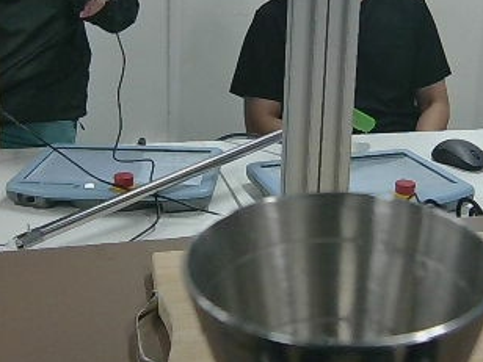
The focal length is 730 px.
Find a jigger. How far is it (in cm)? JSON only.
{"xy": [342, 304], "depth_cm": 13.5}
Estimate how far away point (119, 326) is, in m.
0.536
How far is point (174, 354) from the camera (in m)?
0.470
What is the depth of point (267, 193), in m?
1.067
